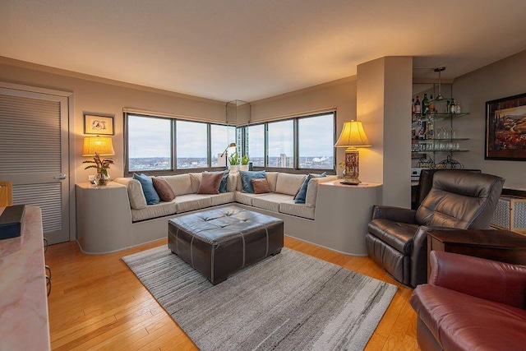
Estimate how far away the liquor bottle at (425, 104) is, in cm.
363.3
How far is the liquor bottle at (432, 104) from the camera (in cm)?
359.4
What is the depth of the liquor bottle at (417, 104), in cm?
364.8
